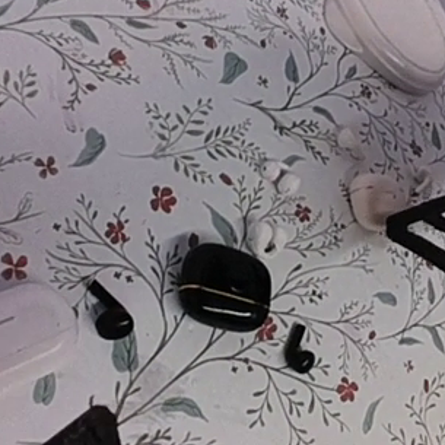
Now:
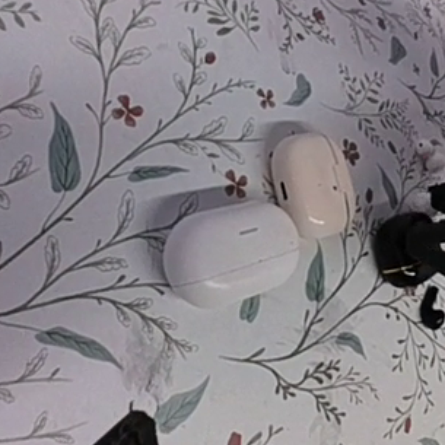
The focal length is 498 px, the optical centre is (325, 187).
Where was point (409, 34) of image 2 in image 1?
[252, 44]
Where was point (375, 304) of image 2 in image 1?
[214, 359]
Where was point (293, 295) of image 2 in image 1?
[97, 369]
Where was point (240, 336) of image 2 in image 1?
[36, 420]
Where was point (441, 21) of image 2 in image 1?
[304, 18]
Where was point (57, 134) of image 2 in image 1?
out of view
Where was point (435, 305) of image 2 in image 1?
[303, 345]
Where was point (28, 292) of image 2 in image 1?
out of view
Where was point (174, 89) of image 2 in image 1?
out of view
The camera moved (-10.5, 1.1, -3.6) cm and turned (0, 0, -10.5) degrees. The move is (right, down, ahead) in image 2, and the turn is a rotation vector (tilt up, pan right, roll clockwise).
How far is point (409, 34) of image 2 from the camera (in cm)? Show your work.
Match in image 1: (252, 44)
Lens distortion: too large to triangulate
Depth ≈ 40.4 cm
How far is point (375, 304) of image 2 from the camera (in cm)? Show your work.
Match in image 1: (214, 359)
Lens distortion: too large to triangulate
Depth ≈ 28.9 cm
